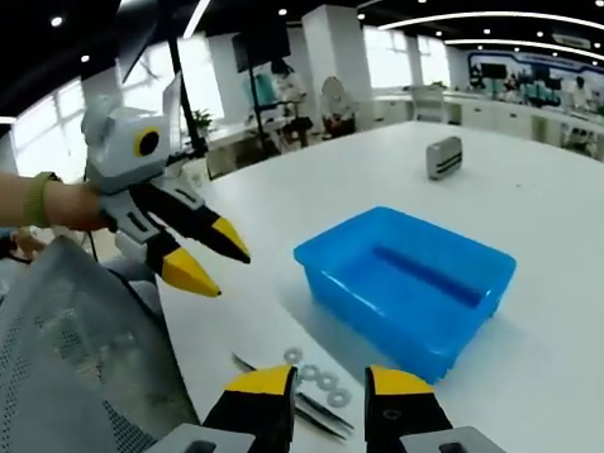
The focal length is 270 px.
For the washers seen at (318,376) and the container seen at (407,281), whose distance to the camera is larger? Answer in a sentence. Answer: Of the washers seen at (318,376) and the container seen at (407,281), the one with the larger depth is the container.
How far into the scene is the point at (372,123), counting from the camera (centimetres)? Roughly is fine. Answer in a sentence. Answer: Seen from the camera, the point at (372,123) lies at a depth of 335 centimetres.
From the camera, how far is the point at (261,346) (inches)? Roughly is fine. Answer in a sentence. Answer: The z-distance from the camera to the point at (261,346) is 9 inches.
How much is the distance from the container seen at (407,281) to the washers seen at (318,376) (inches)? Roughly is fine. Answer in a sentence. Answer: The estimated distance from the washers seen at (318,376) to the container seen at (407,281) is 5 inches.
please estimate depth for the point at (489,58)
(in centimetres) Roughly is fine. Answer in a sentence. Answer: The z-distance from the camera to the point at (489,58) is 391 centimetres.
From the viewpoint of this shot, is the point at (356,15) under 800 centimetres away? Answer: yes
